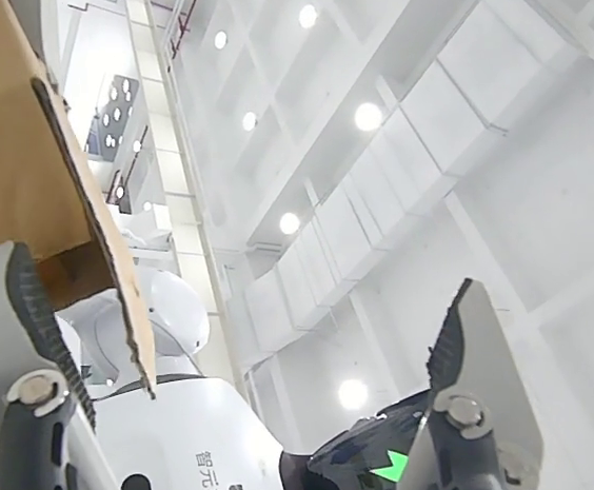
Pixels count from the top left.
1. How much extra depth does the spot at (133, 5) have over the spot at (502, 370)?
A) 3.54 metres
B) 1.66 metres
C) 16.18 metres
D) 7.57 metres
D)
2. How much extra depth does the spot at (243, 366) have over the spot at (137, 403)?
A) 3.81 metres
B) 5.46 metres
B)
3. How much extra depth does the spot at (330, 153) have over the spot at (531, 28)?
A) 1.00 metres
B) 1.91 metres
B)
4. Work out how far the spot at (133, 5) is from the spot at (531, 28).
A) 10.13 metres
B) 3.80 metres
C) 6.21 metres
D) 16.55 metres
C)
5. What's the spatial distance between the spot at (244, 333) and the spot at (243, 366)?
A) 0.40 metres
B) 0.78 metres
A)
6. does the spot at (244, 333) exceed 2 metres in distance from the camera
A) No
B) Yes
B)
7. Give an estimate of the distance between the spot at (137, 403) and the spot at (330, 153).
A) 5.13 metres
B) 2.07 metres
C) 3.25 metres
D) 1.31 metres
A)
